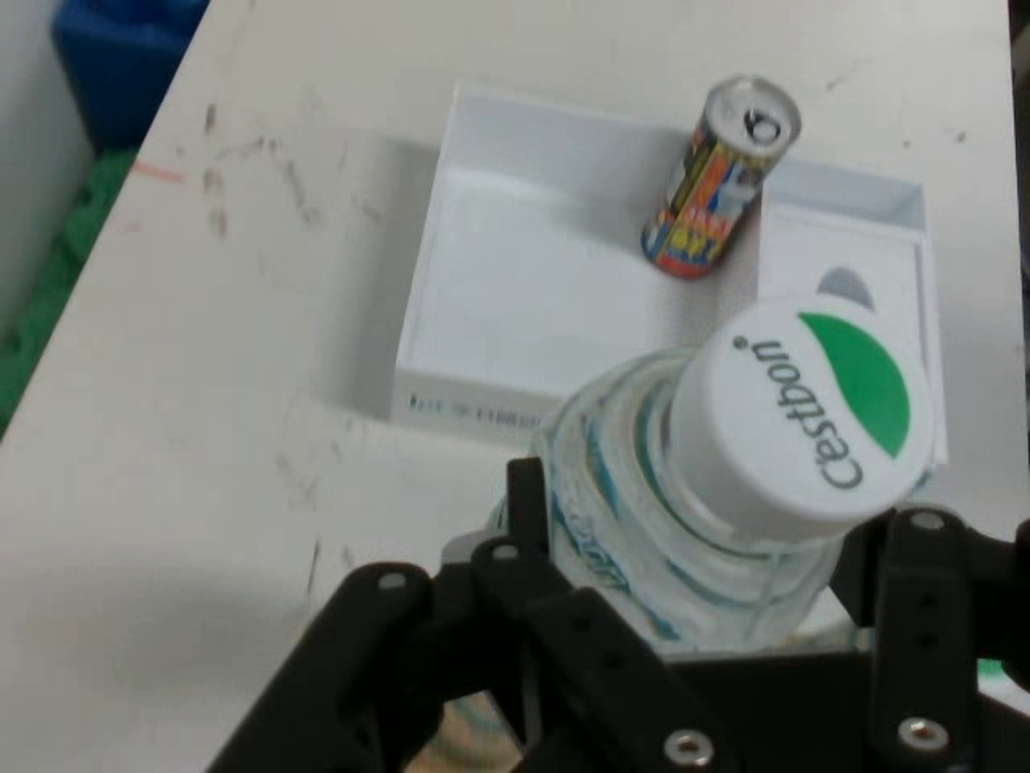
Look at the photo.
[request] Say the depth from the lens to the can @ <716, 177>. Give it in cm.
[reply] 54.9 cm
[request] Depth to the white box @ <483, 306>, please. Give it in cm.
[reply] 60.7 cm
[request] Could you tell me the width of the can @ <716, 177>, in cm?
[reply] 4.8 cm
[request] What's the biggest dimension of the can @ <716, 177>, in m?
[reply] 0.135 m
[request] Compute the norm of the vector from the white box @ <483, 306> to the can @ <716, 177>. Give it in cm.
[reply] 16.0 cm
